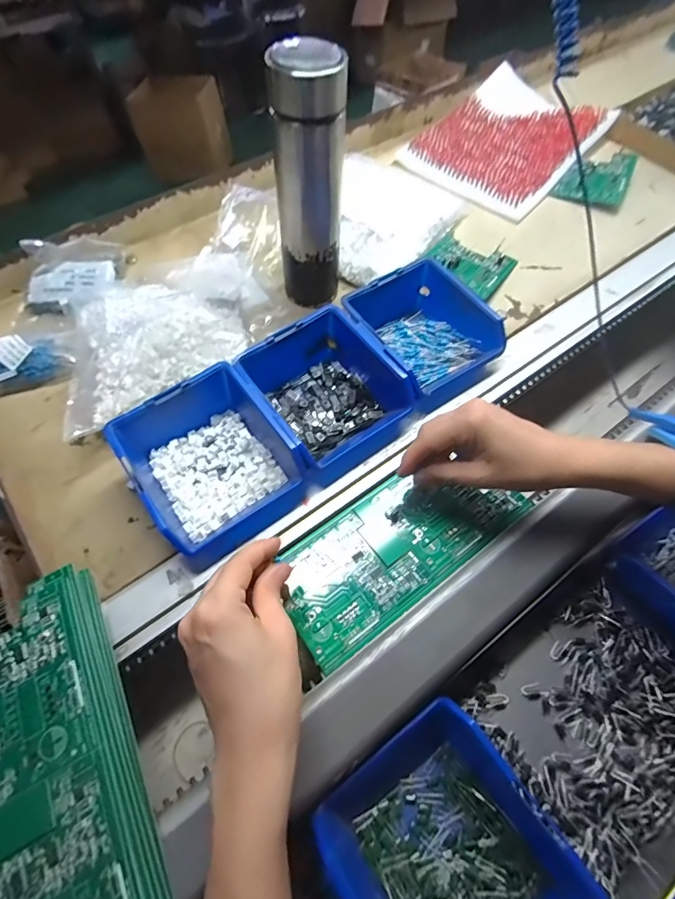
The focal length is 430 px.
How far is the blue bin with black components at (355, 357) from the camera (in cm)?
40.0
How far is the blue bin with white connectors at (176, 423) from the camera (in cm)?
36.6
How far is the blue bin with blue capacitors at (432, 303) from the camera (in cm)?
43.6
